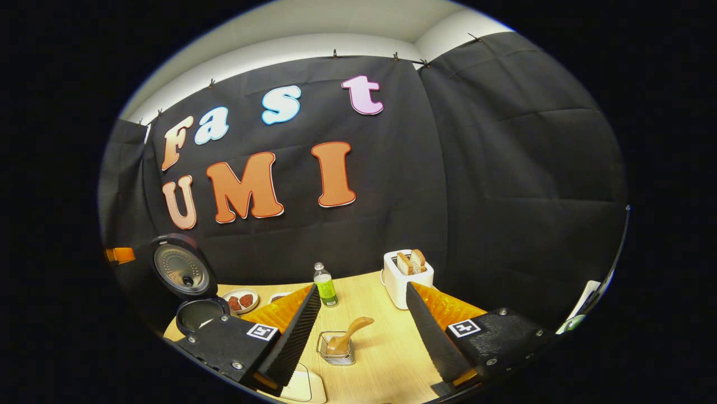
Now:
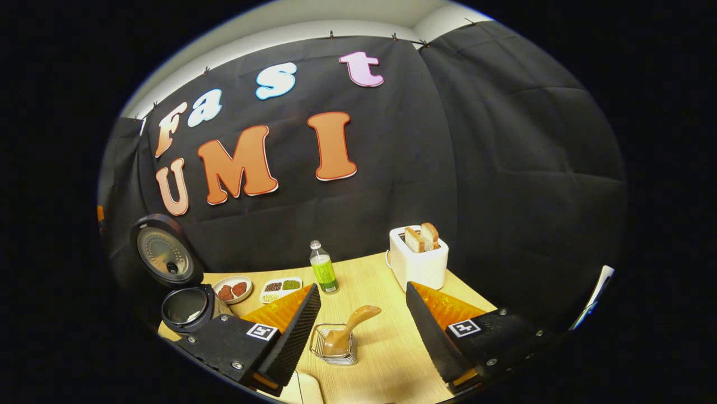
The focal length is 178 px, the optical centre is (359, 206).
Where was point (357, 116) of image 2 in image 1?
[357, 146]
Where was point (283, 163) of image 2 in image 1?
[288, 189]
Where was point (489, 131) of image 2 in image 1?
[481, 159]
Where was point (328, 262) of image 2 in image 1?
[329, 281]
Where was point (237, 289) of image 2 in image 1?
[244, 300]
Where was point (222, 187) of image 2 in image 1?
[230, 208]
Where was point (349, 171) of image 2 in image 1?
[349, 199]
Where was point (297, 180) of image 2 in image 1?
[300, 206]
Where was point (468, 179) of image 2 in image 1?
[458, 204]
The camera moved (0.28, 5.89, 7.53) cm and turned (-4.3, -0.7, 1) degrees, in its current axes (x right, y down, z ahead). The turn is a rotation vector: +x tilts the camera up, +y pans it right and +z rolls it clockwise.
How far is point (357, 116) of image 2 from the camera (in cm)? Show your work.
Same point in image 1: (357, 146)
Lens distortion: too large to triangulate
Depth by eye ≈ 63.6 cm
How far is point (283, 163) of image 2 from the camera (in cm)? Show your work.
Same point in image 1: (288, 189)
Lens distortion: too large to triangulate
Depth by eye ≈ 62.1 cm
